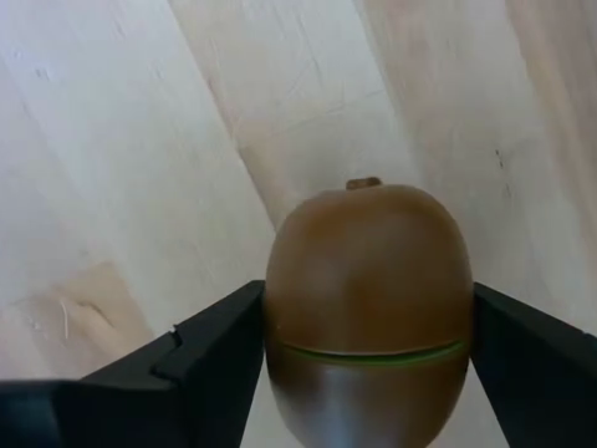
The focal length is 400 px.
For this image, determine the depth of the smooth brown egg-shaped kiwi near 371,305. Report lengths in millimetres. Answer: Approx. 88 mm
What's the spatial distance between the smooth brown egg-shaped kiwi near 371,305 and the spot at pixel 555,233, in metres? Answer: Approx. 0.102 m
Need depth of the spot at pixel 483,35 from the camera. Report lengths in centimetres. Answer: Approx. 13.5 cm
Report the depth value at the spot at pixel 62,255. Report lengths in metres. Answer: Approx. 0.125 m
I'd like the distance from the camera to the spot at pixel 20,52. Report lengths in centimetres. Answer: Approx. 11.9 cm
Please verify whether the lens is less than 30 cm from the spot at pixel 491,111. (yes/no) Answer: Yes
